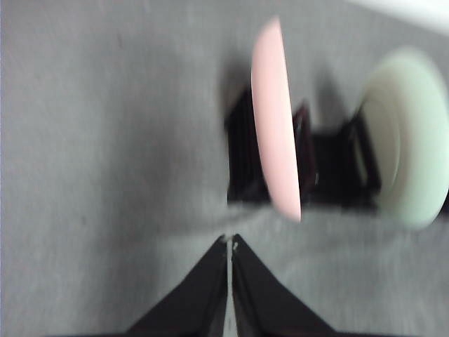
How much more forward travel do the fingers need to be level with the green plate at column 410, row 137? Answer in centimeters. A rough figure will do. 17 centimeters
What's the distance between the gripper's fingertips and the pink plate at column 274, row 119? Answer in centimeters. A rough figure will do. 15 centimeters
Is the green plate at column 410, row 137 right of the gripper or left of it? Right
